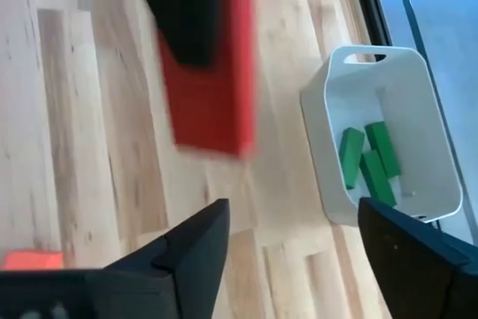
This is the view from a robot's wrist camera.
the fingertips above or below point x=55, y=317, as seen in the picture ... Above.
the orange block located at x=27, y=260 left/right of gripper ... Left.
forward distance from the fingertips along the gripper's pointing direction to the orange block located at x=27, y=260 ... 7 cm.
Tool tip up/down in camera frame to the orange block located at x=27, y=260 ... Down.
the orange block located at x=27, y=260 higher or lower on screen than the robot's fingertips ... Lower.
